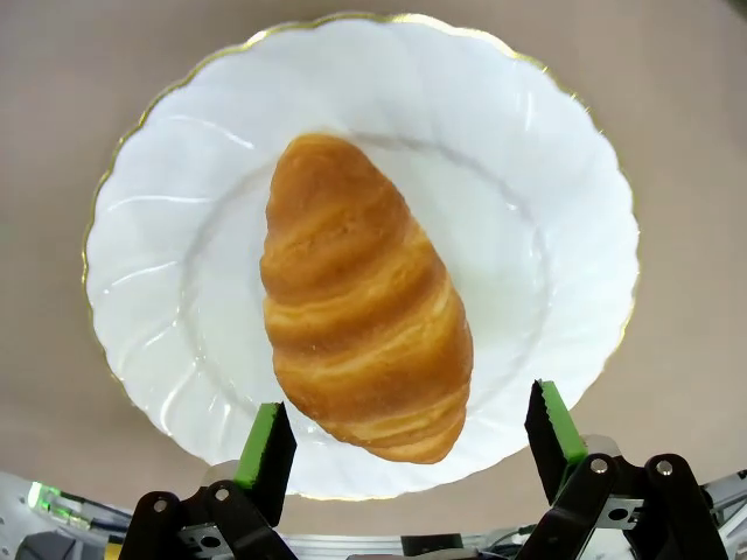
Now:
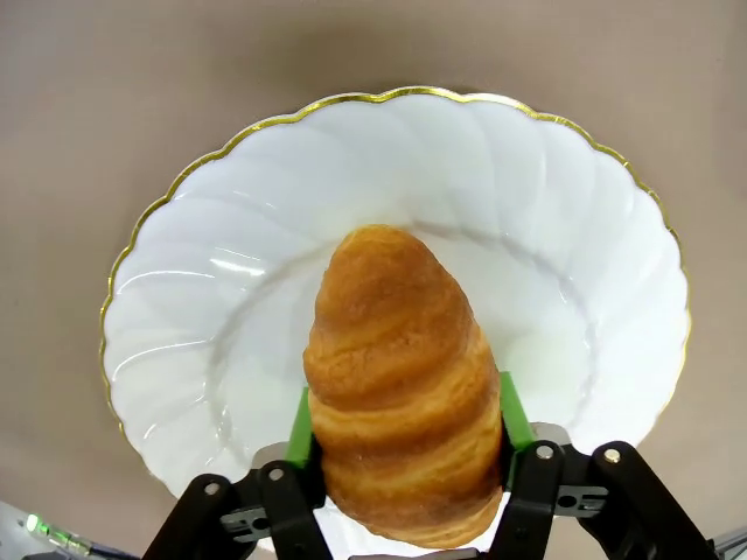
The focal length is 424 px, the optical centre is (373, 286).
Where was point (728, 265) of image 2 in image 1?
[682, 182]
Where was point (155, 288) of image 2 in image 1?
[132, 211]
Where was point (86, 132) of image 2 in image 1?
[73, 83]
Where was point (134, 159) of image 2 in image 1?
[114, 101]
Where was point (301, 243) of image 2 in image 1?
[256, 157]
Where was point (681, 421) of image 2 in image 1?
[654, 349]
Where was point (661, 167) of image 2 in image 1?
[593, 81]
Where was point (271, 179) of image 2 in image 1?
[227, 101]
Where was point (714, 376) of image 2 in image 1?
[684, 301]
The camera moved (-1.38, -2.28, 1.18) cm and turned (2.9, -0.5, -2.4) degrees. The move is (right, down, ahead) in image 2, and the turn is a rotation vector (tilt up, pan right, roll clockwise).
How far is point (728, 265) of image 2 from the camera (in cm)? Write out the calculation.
Match in image 1: (682, 182)
Lens distortion: too large to triangulate
Estimated depth ≈ 13.4 cm
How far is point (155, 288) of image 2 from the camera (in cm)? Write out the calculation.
Match in image 1: (132, 211)
Lens distortion: too large to triangulate
Estimated depth ≈ 11.4 cm
